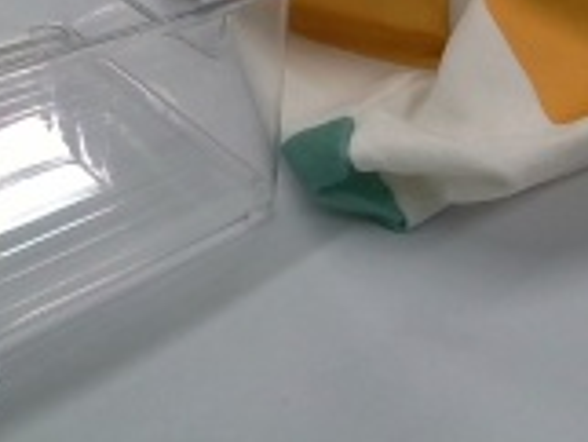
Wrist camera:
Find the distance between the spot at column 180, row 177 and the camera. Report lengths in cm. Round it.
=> 22 cm
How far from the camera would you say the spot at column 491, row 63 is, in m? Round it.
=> 0.25 m
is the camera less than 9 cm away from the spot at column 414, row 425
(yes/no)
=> No
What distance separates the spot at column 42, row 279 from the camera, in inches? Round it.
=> 8 in
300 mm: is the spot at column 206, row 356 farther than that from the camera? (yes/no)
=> No
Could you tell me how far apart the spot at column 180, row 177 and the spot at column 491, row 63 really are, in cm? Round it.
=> 10 cm
